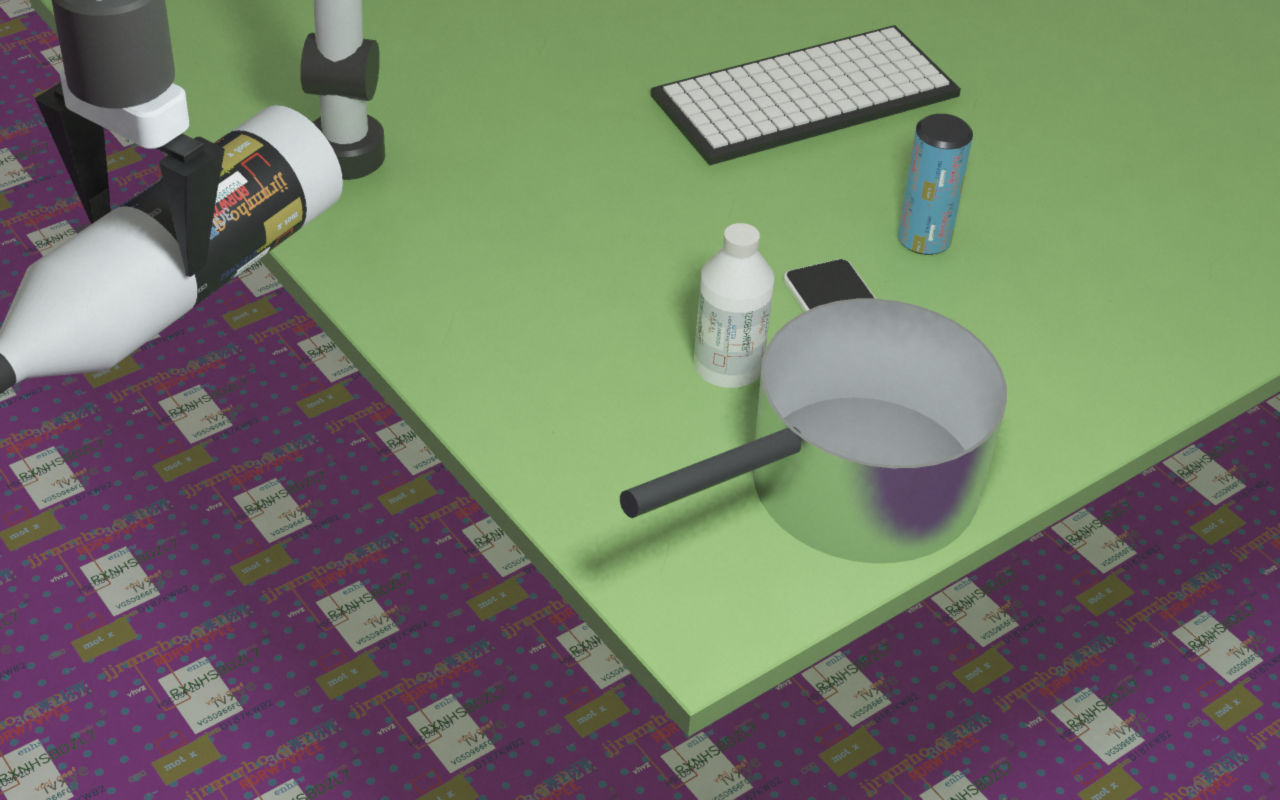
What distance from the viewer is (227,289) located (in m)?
3.131

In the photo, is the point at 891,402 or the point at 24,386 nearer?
the point at 891,402

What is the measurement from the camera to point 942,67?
2.130 meters

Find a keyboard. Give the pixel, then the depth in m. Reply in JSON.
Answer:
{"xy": [803, 94], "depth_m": 2.053}

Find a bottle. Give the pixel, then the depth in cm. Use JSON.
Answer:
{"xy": [734, 310], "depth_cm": 169.1}

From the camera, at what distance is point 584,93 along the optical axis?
6.776 feet

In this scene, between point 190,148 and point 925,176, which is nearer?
point 190,148

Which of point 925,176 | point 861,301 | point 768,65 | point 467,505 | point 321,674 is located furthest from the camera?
point 467,505

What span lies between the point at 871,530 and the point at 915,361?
190 millimetres

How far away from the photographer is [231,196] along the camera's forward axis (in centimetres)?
140.8

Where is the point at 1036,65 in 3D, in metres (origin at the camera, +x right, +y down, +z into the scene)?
(0.430, -0.362, 2.141)

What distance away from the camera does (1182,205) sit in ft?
6.477

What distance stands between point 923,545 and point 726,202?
1.580ft

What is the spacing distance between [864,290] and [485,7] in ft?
1.968

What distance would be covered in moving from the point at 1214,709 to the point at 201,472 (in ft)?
4.735

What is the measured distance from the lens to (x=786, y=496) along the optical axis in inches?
63.28

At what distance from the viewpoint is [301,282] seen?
72.04 inches

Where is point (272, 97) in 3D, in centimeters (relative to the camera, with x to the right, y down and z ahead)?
(-37.9, -31.2, 203.5)

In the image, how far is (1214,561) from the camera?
2809 millimetres
